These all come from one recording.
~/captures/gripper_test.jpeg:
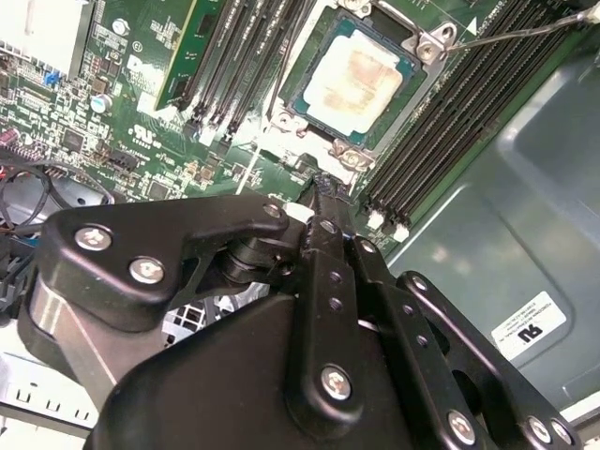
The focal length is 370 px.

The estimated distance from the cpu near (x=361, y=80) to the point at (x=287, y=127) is 48 millimeters.
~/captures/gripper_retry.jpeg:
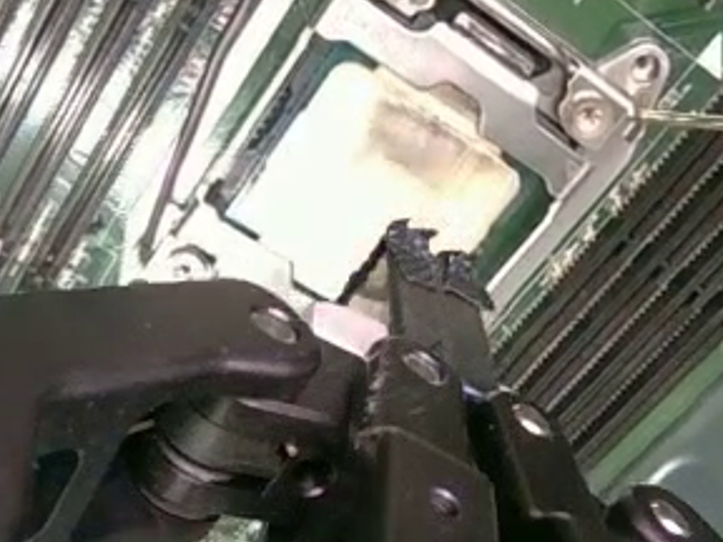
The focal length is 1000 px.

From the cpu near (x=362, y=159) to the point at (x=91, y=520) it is 106 millimeters.
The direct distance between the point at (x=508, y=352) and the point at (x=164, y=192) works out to 80 millimeters.
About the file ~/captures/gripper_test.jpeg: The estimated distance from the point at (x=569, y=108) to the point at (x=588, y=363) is 128 millimeters.
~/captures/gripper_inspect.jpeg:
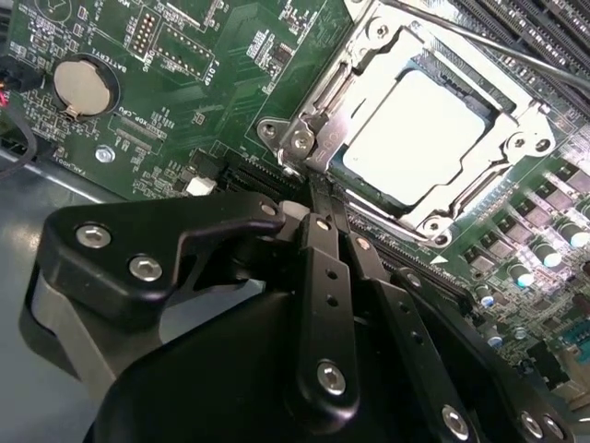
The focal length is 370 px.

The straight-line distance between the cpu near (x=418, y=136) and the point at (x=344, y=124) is 28 millimeters.
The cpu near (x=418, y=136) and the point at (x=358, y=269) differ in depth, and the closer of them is the point at (x=358, y=269).
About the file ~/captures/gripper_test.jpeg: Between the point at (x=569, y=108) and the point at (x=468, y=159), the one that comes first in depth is the point at (x=569, y=108).
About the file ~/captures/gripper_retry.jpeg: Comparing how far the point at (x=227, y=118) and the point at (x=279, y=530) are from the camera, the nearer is the point at (x=279, y=530).
